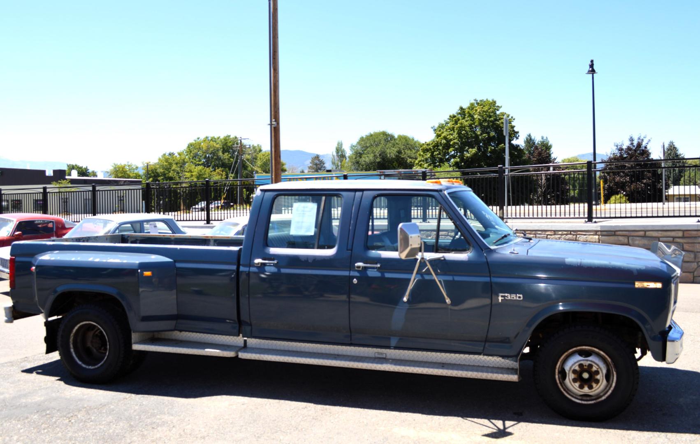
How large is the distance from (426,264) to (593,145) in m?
30.2

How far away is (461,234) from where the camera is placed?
196 inches

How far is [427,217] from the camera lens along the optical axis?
17.0ft

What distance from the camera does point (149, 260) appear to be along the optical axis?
555 cm

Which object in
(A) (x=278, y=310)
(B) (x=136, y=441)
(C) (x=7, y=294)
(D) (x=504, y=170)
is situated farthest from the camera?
(D) (x=504, y=170)

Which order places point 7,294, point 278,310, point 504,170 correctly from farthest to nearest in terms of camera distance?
point 504,170 → point 7,294 → point 278,310

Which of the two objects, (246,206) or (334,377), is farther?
(246,206)

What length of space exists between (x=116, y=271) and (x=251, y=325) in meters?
1.44

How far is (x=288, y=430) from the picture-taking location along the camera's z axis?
463 centimetres

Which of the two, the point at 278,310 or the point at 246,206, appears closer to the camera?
the point at 278,310

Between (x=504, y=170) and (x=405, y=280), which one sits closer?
(x=405, y=280)

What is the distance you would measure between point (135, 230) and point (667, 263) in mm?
8912

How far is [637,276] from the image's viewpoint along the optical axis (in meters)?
4.54

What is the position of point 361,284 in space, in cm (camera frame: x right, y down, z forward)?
(10, 55, 507)

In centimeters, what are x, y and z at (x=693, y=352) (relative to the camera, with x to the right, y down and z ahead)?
(403, 154, 677)

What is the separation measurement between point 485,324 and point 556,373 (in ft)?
2.25

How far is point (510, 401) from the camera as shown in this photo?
5309 mm

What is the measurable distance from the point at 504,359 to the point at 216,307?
8.73ft

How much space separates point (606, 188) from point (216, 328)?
21041 millimetres

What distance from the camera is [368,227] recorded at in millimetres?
5219

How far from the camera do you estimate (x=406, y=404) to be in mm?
5238

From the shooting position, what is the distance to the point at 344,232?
5.25 m

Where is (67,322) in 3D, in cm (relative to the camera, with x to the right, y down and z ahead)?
(-283, 100, 579)
